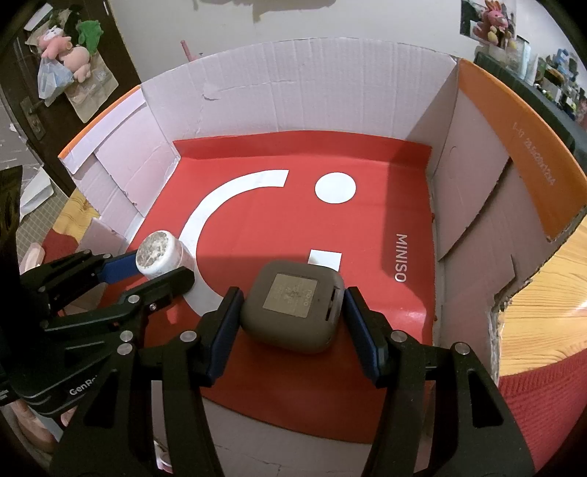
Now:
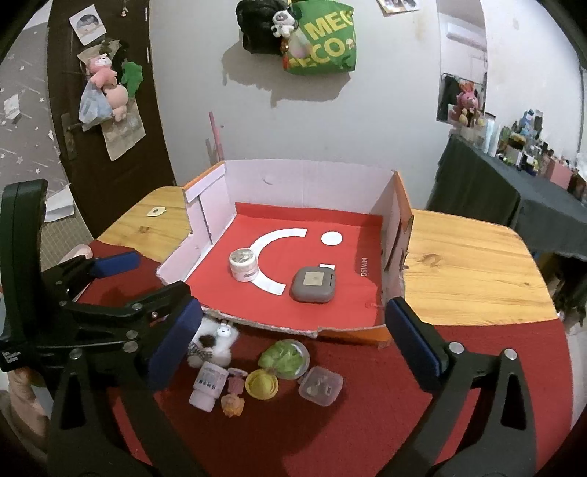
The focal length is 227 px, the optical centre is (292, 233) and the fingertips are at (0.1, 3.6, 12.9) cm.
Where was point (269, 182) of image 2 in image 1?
[212, 96]
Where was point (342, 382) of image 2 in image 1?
out of view
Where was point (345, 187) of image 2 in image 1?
[356, 88]
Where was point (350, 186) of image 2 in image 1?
[366, 85]
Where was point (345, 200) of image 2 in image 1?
[356, 113]
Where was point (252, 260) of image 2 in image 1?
[165, 259]
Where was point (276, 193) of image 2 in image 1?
[229, 114]
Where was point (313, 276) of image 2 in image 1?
[291, 289]
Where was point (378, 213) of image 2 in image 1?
[423, 140]
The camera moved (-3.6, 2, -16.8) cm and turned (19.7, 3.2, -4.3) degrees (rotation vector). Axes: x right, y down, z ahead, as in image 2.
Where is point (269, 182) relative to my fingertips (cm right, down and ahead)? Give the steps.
Match in image 1: (212, 96)
Lens distortion: too large to triangulate
Depth by eye ≈ 36.2 cm
Right of the camera ≈ -3.7 cm
Down from the camera ≈ -8.4 cm
From the fingertips = (right, down, depth) - fingertips = (-3.7, -8.4, 36.2) - (0.1, 3.6, 12.9) = (-3.8, -12.0, 23.3) cm
Between the fingers? no
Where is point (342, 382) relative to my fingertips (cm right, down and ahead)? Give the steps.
Match in image 1: out of view, so can't triangulate
Depth by eye ≈ 17.0 cm
Right of the camera ≈ 4.6 cm
Down from the camera ≈ 13.5 cm
From the fingertips = (right, down, depth) - fingertips = (4.6, 13.5, 17.0) - (0.1, 3.6, 12.9) = (4.5, 9.9, 4.1) cm
Between the fingers? no
